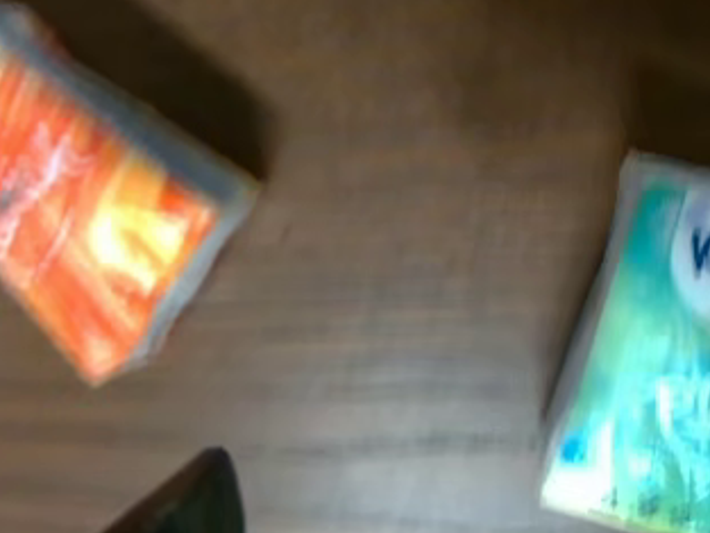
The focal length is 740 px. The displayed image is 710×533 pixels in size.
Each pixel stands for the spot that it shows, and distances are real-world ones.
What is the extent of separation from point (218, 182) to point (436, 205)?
49mm

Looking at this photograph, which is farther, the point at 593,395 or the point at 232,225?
the point at 232,225

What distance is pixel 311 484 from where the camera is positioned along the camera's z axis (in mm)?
196

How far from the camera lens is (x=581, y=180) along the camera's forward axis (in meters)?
0.17

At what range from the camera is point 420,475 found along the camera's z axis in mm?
189

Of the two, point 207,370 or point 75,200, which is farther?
point 207,370

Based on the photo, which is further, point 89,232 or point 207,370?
point 207,370

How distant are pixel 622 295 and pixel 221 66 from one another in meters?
0.11

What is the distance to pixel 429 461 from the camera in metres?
0.19

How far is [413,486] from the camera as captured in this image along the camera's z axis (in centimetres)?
19.0

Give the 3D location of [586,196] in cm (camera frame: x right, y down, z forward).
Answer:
(5.4, -1.6, 16.5)

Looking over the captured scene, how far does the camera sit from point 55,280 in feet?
0.56

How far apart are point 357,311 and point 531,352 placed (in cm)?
4.4

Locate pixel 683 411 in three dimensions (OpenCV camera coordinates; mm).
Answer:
(65, 29, 139)

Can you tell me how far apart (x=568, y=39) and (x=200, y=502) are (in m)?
0.12

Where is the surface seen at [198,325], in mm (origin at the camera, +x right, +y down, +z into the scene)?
(-38, 15, 195)

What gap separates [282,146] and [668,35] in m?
0.09

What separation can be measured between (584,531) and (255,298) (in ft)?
0.33

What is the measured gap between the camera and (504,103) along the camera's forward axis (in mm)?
165

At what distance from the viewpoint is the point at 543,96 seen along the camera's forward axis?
0.16 meters

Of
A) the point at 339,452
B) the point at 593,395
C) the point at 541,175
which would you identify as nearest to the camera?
the point at 593,395

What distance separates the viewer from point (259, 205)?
184 millimetres

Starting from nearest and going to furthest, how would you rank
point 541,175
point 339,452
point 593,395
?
1. point 593,395
2. point 541,175
3. point 339,452
